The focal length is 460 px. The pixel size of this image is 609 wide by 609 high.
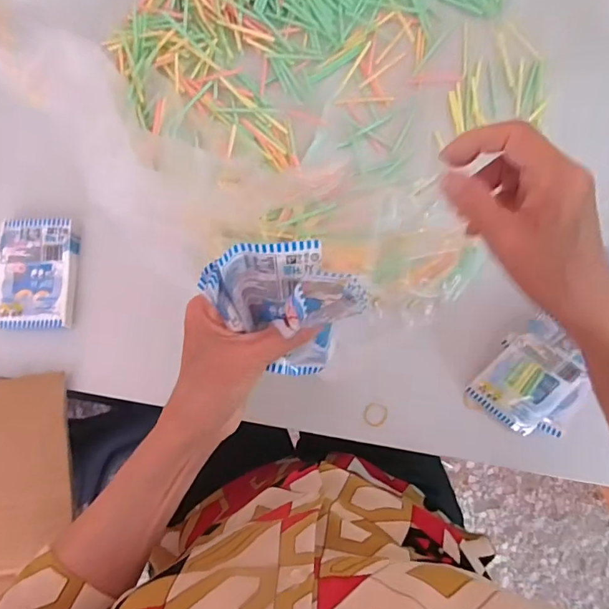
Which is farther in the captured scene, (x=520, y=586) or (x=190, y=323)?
(x=520, y=586)

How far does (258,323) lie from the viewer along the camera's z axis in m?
0.31

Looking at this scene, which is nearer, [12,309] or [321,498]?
[321,498]

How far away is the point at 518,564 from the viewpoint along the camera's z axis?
3.410 feet

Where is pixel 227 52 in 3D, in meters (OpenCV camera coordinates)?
(-0.080, -0.258, 0.472)

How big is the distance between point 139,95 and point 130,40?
0.192 feet

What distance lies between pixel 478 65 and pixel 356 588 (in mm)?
484

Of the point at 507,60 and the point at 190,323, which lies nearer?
the point at 190,323

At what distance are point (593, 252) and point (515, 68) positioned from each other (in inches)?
12.15

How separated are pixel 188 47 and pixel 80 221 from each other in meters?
0.20

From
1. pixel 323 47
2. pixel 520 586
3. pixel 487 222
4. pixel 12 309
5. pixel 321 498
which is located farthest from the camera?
pixel 520 586

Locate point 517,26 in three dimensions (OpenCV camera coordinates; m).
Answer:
(0.219, -0.286, 0.483)

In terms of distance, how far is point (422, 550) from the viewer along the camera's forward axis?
1.206 feet

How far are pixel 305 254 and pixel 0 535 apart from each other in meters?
0.38

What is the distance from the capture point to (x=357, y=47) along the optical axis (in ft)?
1.56

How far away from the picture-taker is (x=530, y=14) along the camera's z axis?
480 millimetres

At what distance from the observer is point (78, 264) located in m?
0.44

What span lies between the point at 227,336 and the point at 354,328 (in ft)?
0.57

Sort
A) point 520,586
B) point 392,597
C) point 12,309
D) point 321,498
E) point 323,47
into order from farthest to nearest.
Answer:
point 520,586 > point 323,47 > point 12,309 > point 321,498 > point 392,597

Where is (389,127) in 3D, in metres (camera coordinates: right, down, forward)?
(0.084, -0.177, 0.464)

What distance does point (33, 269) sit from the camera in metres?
0.42

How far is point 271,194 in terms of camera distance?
435 millimetres

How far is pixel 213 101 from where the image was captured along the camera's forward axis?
0.46 m
